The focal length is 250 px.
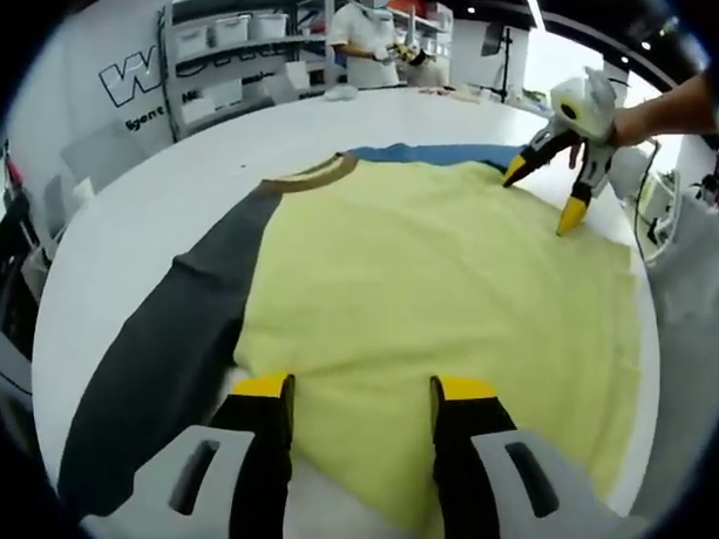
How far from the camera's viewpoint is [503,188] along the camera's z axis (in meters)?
0.265

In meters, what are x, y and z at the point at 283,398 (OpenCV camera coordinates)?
(-0.030, 0.050, 0.084)

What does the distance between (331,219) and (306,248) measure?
0.041m

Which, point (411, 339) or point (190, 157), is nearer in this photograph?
point (411, 339)

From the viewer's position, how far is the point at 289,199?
241mm

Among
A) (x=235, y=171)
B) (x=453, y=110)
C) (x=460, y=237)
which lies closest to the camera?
(x=460, y=237)

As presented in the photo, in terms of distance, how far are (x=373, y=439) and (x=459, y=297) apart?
0.102 meters

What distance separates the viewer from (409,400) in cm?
10.9

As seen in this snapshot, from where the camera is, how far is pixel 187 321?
0.454 feet

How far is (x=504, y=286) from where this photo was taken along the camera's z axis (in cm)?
15.8

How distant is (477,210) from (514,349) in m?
0.150

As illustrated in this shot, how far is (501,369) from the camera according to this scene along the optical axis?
0.380 feet

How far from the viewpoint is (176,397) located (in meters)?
0.103

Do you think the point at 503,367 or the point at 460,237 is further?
the point at 460,237

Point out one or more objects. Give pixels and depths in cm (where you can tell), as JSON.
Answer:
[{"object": "garment", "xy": [433, 279], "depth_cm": 16.3}, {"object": "table", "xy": [128, 209]}, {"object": "grey sleeve", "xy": [163, 349], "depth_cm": 12.4}]

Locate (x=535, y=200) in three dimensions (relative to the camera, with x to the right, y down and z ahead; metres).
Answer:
(0.225, -0.088, 0.253)

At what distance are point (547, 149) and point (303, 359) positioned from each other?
0.345 m

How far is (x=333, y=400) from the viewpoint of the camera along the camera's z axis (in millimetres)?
109
